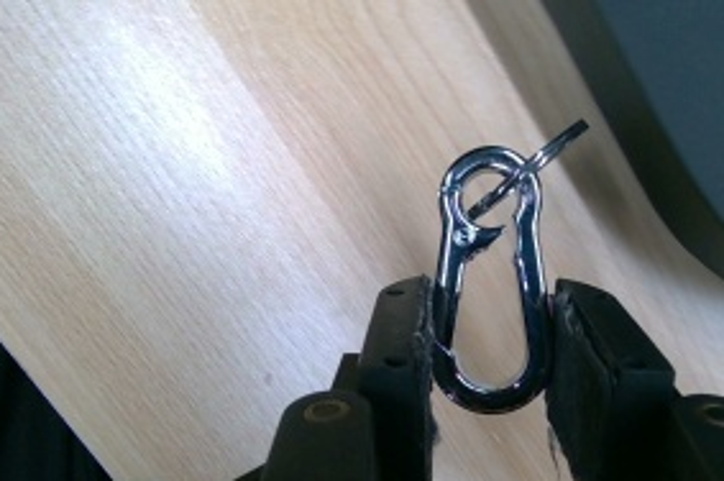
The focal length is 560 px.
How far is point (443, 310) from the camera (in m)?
0.09
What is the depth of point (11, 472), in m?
0.16
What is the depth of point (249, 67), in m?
0.14
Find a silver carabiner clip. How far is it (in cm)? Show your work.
Location: (469, 236)
Edges: (475, 409), (514, 151)
Apparent size = √((514 − 475)² + (409 − 151)²) = 261 px
Actual size ≈ 4.3 cm
Distance = focal length × actual size ÷ apparent size = 560 × 4.3 ÷ 261 = 9.2 cm
